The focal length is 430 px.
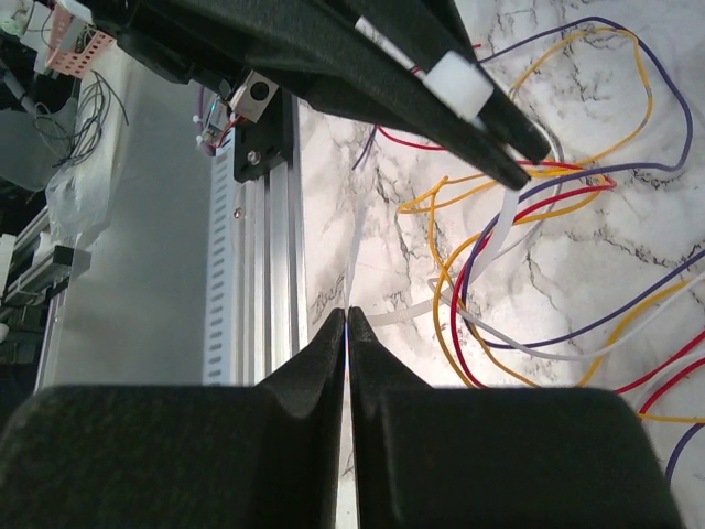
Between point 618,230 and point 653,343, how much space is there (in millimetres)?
49

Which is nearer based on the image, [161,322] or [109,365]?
[161,322]

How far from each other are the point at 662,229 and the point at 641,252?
0.039ft

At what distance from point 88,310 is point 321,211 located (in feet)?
1.350

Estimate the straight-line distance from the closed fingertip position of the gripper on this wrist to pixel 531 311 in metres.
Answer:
0.103

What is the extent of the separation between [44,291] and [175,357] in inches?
17.88

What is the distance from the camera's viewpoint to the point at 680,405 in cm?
16.0

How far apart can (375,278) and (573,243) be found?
113mm

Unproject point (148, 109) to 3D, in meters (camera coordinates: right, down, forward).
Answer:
(-0.284, -0.216, 0.590)

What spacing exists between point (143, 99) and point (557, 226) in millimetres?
606

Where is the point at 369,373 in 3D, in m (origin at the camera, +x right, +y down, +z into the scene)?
(0.003, 0.022, 0.090)

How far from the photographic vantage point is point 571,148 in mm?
209

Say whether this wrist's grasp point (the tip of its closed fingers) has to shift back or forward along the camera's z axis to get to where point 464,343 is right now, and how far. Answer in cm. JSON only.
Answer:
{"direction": "forward", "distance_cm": 7.1}

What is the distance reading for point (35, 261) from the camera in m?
0.696

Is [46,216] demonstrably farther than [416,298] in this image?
Yes

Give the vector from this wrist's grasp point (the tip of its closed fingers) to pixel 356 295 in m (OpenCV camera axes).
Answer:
(0.007, 0.000, 0.123)

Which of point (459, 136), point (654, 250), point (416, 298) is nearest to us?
point (459, 136)

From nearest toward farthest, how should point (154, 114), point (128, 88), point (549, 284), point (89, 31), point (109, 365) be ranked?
point (549, 284), point (109, 365), point (154, 114), point (128, 88), point (89, 31)

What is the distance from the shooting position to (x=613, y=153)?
0.196 m

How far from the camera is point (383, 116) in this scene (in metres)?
0.104

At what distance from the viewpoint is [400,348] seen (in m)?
0.243

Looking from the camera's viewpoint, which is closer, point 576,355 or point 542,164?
point 576,355

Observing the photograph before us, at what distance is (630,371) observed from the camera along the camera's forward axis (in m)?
0.172

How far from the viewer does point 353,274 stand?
0.276m

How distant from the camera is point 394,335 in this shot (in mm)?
247

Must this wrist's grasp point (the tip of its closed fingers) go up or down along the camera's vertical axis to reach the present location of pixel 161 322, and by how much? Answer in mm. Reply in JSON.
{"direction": "down", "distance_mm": 37}

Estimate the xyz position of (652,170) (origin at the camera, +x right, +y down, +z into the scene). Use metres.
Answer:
(0.128, -0.042, 0.184)
